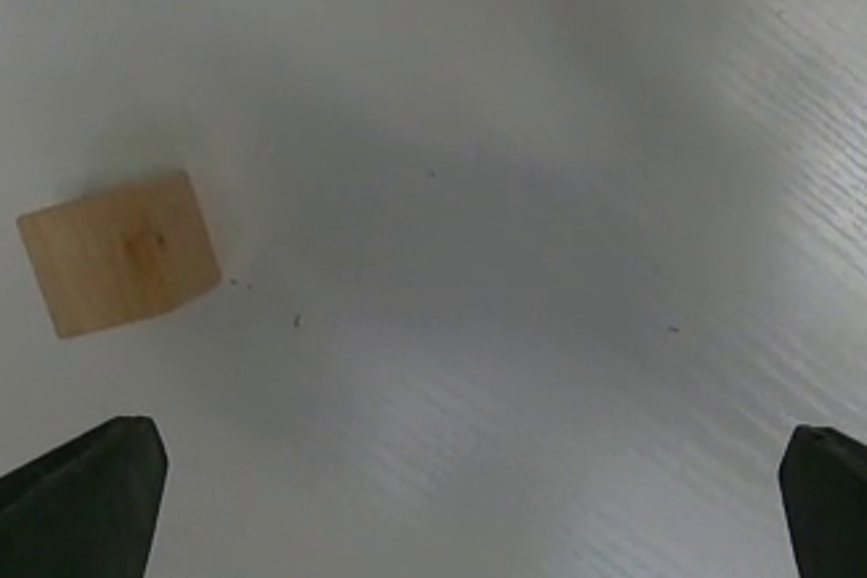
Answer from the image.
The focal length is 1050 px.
Is the wood block located at 120,255 closer to the image's left edge than to its right edge?

yes

In a per-half count of items, which half's total, right or left, does the wood block located at 120,255 not add to?

right

